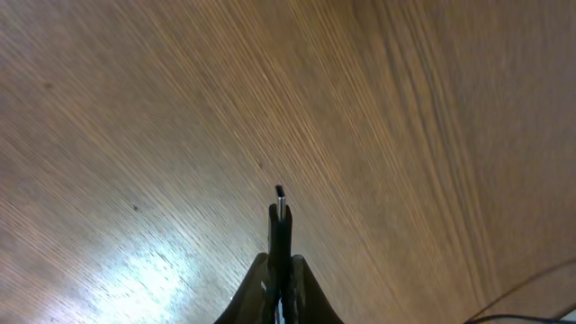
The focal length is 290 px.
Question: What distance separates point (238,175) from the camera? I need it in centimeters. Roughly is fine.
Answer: roughly 19 cm

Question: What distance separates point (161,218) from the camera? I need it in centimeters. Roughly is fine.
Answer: roughly 19 cm

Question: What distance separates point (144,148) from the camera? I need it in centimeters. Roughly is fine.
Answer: roughly 17 cm

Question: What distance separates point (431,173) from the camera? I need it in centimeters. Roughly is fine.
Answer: roughly 23 cm

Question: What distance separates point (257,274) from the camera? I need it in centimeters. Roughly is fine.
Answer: roughly 8 cm

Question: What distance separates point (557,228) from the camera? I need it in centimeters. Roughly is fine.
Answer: roughly 29 cm

